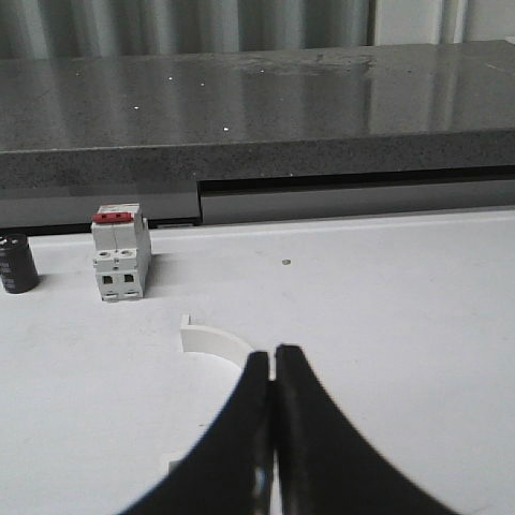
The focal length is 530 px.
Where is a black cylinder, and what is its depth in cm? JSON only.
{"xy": [12, 254], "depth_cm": 44.5}
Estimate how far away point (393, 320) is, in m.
0.421
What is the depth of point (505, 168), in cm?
59.0
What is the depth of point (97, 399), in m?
0.353
